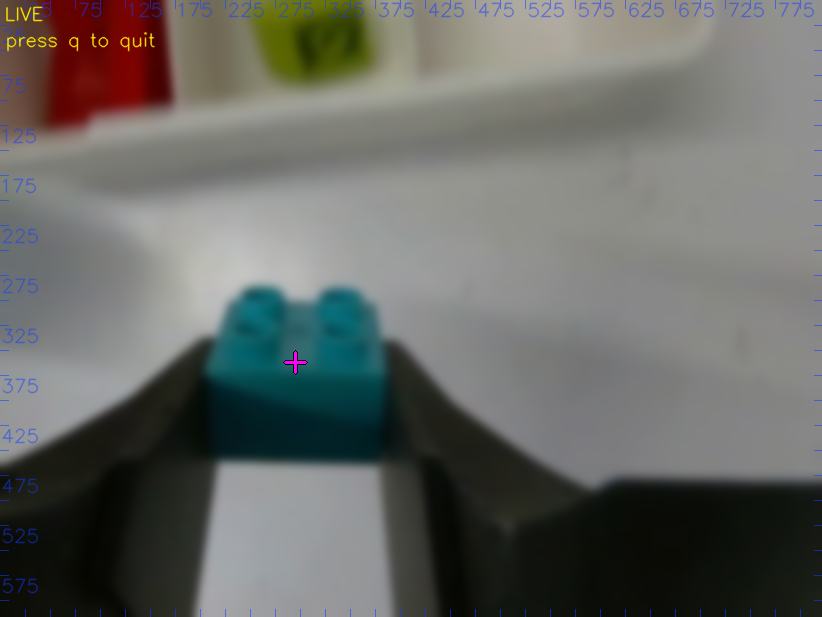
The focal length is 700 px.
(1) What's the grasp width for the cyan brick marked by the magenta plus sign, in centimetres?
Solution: 3.1cm
